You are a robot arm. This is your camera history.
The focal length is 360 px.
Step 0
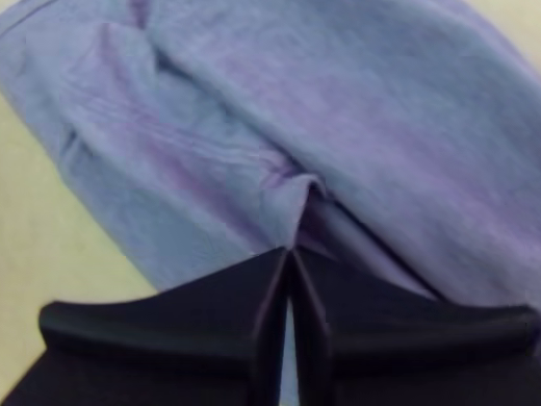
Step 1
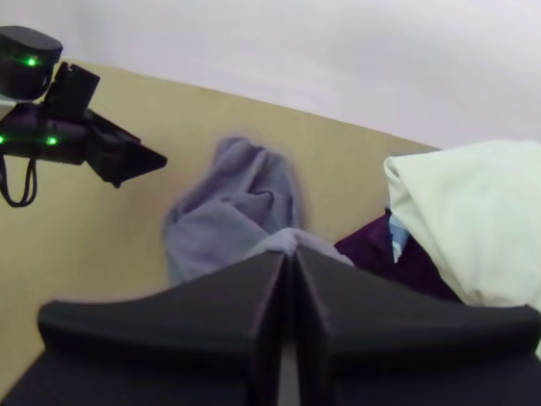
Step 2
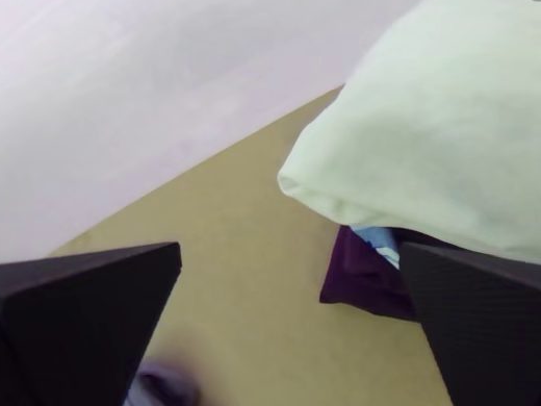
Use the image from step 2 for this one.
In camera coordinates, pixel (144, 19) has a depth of 35.4 centimeters.
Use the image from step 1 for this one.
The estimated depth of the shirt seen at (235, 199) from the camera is 43.1 centimeters.
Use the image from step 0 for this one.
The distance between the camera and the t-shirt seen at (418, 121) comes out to 12.7 centimeters.
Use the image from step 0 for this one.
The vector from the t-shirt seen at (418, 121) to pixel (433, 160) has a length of 1.6 centimeters.
